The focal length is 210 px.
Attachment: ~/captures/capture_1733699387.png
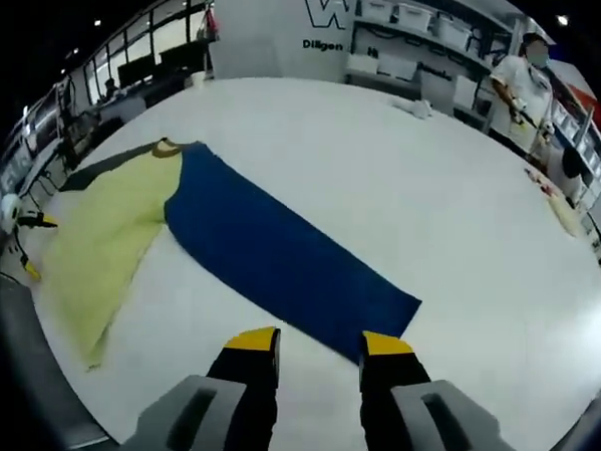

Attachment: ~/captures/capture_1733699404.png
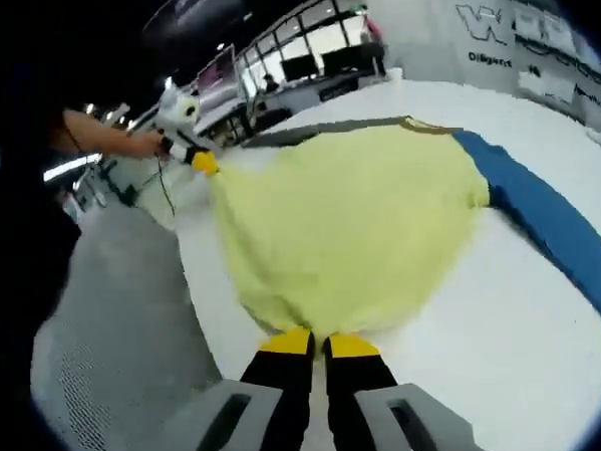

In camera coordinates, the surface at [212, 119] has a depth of 63.6 cm.
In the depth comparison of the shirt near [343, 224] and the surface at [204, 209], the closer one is the shirt near [343, 224].
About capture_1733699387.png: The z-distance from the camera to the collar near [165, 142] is 38.5 cm.
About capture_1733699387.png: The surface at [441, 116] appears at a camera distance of 66.4 cm.
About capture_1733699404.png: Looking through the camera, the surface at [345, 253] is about 17.7 cm away.
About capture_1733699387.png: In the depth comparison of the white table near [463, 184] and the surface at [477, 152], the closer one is the white table near [463, 184].
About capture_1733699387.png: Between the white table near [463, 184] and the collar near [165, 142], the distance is 64.8 cm.
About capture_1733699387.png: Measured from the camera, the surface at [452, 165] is 37.7 cm away.
